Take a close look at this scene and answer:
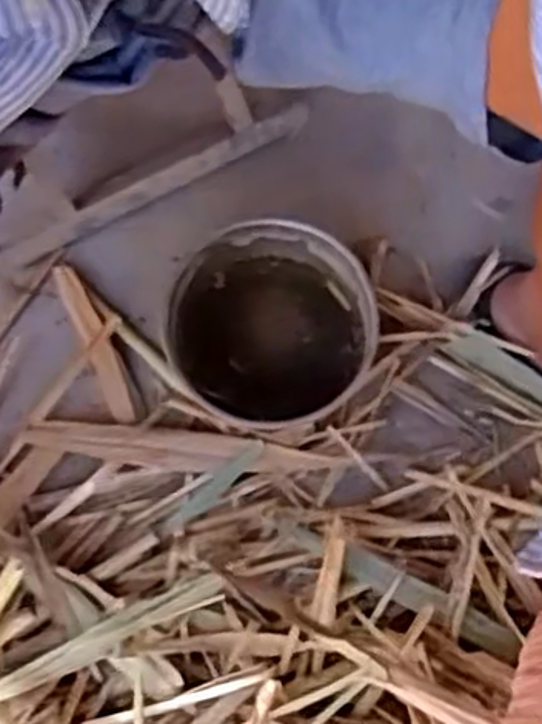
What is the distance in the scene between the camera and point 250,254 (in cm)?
80.0

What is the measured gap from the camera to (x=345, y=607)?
0.751 metres

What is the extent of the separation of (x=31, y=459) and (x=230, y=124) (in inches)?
12.73

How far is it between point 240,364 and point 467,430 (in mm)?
190

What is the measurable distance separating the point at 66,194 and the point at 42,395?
165 mm

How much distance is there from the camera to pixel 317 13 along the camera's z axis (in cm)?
49.6

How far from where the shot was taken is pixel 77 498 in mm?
790

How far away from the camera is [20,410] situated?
2.639 ft

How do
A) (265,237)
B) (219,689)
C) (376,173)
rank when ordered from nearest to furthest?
1. (219,689)
2. (265,237)
3. (376,173)

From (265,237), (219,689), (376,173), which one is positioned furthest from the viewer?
(376,173)

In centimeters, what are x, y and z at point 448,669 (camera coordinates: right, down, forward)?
(12.3, 21.2, 68.7)

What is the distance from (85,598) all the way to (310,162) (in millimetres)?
410

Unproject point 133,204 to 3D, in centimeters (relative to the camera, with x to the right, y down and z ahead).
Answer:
(-11.7, -13.4, 84.3)

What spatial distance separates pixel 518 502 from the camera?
0.772 m

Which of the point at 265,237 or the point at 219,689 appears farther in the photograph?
the point at 265,237

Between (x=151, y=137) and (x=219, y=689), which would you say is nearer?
(x=219, y=689)

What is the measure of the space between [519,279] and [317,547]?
10.28 inches

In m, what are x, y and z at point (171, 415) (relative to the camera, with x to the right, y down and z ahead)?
(-0.081, 0.043, 0.804)

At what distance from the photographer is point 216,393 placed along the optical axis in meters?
0.785

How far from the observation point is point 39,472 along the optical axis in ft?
2.625

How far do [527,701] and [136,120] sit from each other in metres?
0.665

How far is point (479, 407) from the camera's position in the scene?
806 mm

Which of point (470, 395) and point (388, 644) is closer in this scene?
point (388, 644)
